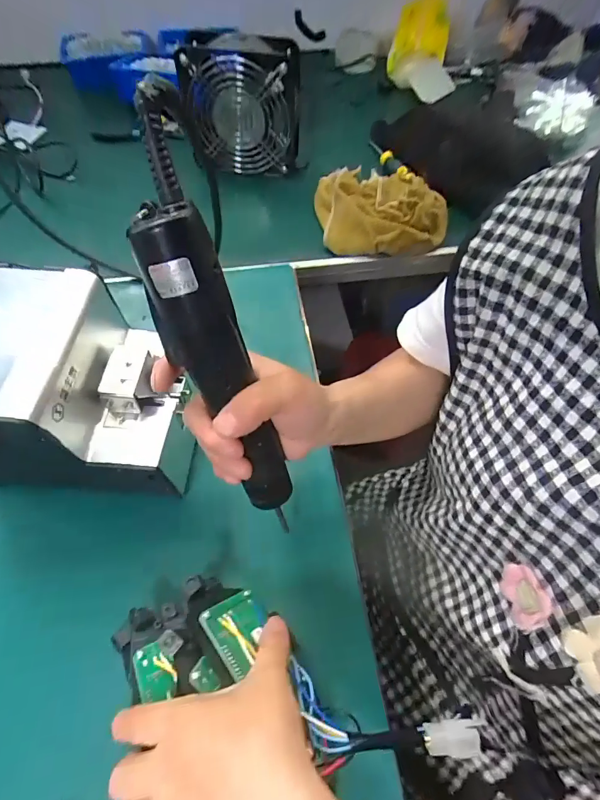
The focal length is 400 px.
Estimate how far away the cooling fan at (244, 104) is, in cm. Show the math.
Edges: (238, 32), (239, 175)
Actual size ≈ 19.2 cm
Apparent size = sqrt((239 - 238)^2 + (175 - 32)^2) = 143 px
Distance = focal length * actual size / apparent size = 400 * 19.2 / 143 = 53.7 cm
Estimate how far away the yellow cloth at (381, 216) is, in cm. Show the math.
Edges: (314, 211), (448, 211)
Actual size ≈ 17.5 cm
Apparent size = 448 - 314 = 134 px
Distance = focal length * actual size / apparent size = 400 * 17.5 / 134 = 52.2 cm
